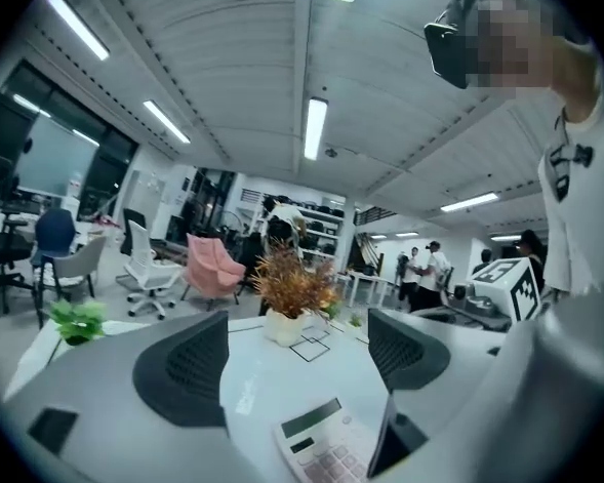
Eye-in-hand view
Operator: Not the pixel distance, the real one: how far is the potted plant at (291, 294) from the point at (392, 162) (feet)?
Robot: roughly 9.9ft
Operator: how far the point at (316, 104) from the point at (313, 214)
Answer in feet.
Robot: roughly 7.2ft
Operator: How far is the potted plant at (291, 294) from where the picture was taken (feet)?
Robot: roughly 1.1ft
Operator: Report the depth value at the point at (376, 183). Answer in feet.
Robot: roughly 10.6ft
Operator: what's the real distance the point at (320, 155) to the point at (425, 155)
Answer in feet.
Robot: roughly 5.9ft
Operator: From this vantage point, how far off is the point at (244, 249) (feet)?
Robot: roughly 9.3ft
